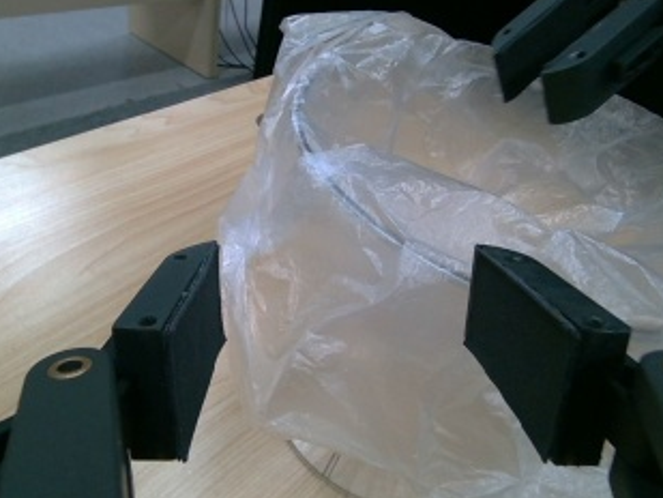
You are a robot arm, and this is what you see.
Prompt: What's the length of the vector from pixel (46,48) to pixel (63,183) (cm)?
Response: 193.8 centimeters

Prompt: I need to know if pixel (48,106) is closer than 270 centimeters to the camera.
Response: Yes

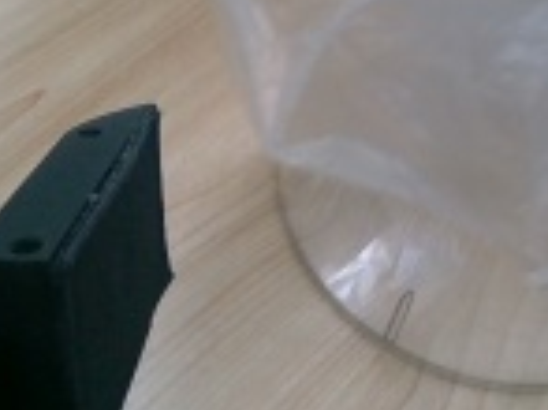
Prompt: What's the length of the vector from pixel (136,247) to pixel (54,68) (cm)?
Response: 21.0 centimeters

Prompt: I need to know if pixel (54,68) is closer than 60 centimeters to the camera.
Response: Yes

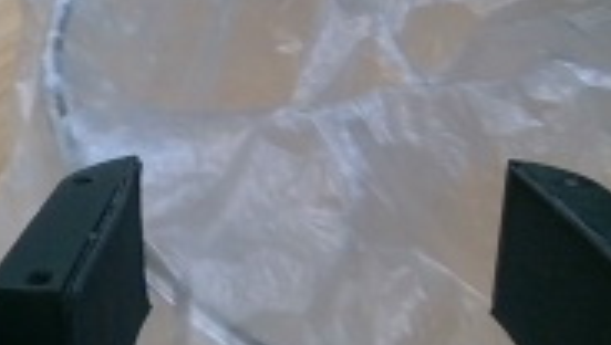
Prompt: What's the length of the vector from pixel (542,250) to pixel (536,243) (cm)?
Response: 0.2 centimeters

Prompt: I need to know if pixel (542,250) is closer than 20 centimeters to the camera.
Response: Yes

